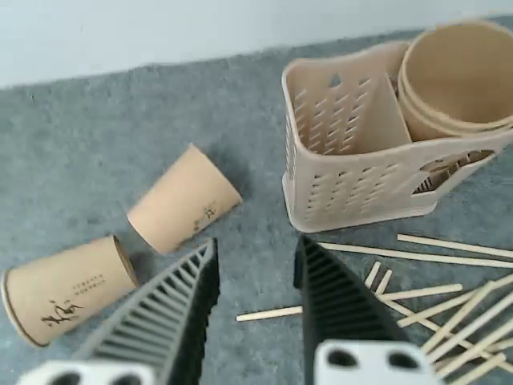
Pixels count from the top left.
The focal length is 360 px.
How long is the cups physically? Answer: about 9.0 cm
Any idea how wide the cups is? Answer: about 6.1 cm
Please tell me the depth of the cups as seen from the camera. Answer: about 31.9 cm
